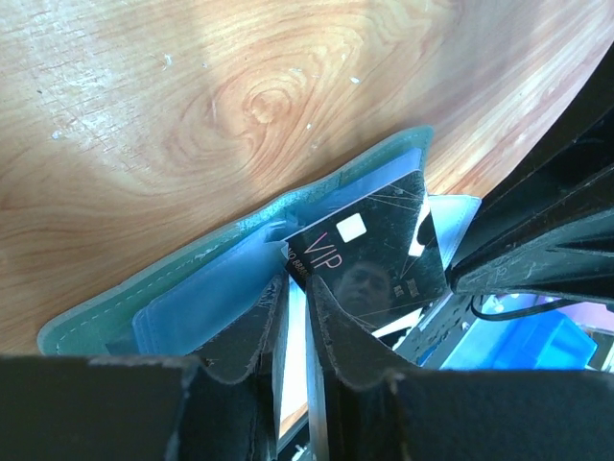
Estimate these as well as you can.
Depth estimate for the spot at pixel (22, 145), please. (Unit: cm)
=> The camera is 7.7 centimetres from the spot at pixel (22, 145).
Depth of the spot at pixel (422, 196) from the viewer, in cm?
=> About 14.1 centimetres from the camera.
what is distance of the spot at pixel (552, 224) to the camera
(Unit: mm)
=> Roughly 137 millimetres from the viewpoint.
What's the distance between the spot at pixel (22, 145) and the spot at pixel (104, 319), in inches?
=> They're about 1.8 inches apart.
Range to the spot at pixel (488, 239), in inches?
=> It's about 6.3 inches away.
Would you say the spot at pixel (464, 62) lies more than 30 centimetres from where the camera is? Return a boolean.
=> false
